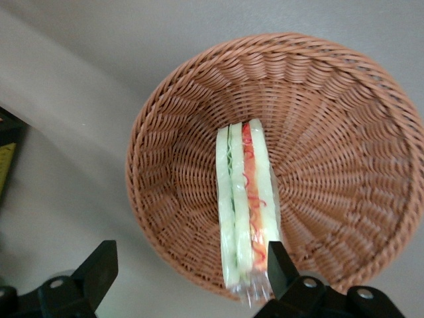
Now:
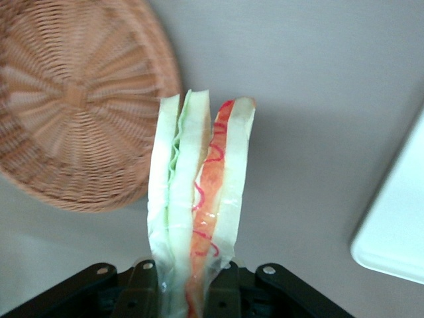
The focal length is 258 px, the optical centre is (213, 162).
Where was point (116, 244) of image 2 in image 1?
[200, 307]
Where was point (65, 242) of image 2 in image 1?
[141, 286]
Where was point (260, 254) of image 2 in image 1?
out of view
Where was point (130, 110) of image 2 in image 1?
[311, 216]
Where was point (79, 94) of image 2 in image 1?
hidden
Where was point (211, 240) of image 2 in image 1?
moved
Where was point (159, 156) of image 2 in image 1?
moved
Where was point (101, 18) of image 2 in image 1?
[341, 130]
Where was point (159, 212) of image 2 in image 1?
moved
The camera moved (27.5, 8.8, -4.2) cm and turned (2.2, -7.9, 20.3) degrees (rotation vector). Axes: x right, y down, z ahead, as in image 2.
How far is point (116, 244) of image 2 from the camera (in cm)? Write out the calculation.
Match in image 1: (200, 307)
Lens distortion: small
Without the rotation = (200, 307) rotated by (-2.2, 7.9, -20.3) degrees = (290, 312)
Disparity in x = 290 − 116 = 174 px
Pixels from centre = 290 − 213 = 77 px
Depth = (focal length × move right − pixels from centre × move ahead) / disparity = (258 × 27.5 − 77 × (-4.2)) / 174 = (7095 − (-323.4)) / 174 = 7418.4 / 174 = 42.6 cm
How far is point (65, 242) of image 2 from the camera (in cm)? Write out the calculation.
Match in image 1: (141, 286)
Lens distortion: small
Without the rotation = (141, 286) rotated by (-2.2, 7.9, -20.3) degrees = (225, 307)
Disparity in x = 225 − 65 = 160 px
Pixels from centre = 225 − 213 = 12 px
Depth = (focal length × move right − pixels from centre × move ahead) / disparity = (258 × 27.5 − 12 × (-4.2)) / 160 = (7095 − (-50.4)) / 160 = 7145.4 / 160 = 44.7 cm
